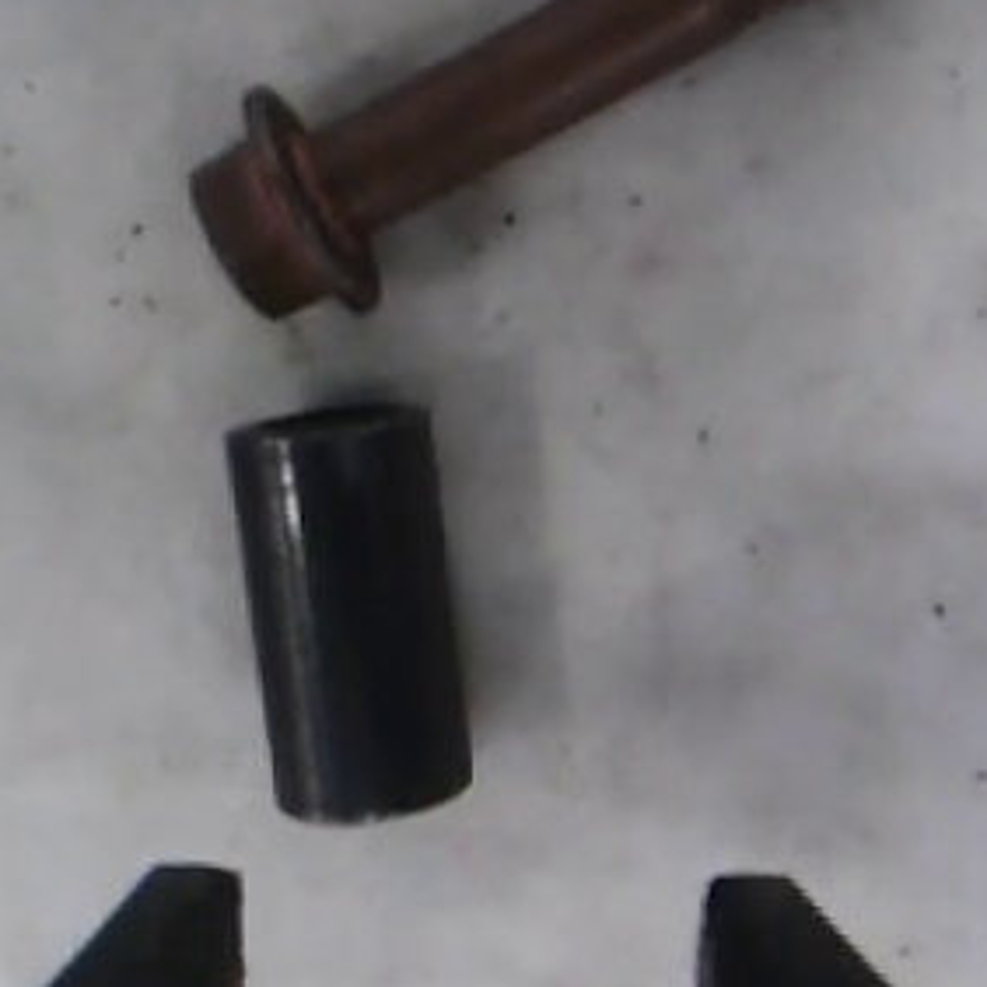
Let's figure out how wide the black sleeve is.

Approx. 0.7 inches

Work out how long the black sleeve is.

Approx. 1.4 inches

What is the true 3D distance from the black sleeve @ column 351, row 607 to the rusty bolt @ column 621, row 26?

Approx. 2.0 inches

